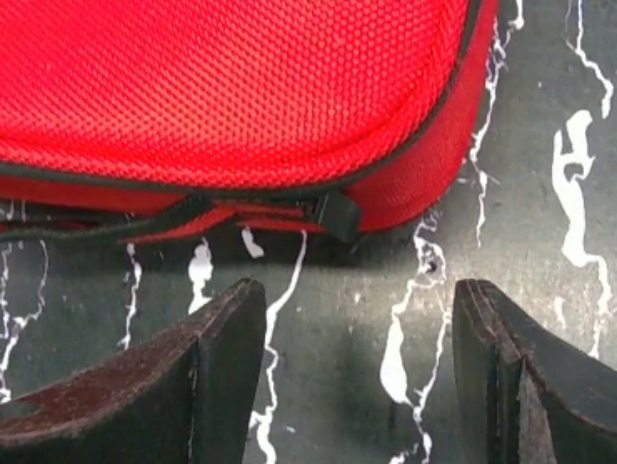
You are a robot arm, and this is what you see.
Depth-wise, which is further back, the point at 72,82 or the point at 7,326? The point at 7,326
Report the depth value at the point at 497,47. 223 mm
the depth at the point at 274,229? 230 mm
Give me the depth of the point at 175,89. 134 mm
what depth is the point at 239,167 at 131 mm
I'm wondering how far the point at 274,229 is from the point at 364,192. 67 mm
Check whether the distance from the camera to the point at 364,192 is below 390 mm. Yes
